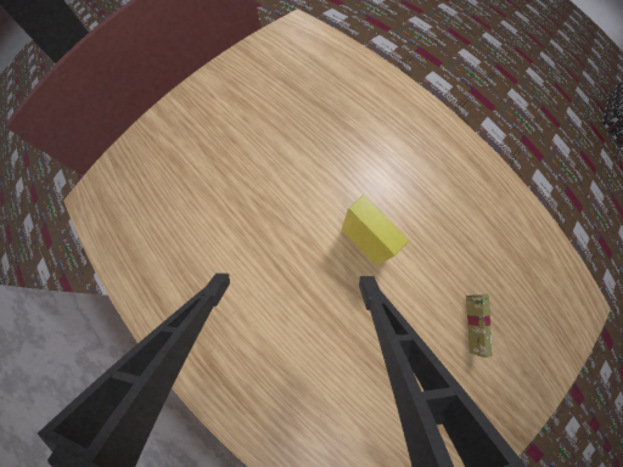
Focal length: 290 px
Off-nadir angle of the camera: 12°
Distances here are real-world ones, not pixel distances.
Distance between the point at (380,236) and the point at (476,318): 15.2 centimetres
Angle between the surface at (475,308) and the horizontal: 90°
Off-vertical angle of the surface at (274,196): 90°
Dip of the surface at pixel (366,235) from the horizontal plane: 89°
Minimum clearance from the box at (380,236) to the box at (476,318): 10.4 centimetres
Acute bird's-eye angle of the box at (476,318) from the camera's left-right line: 86°
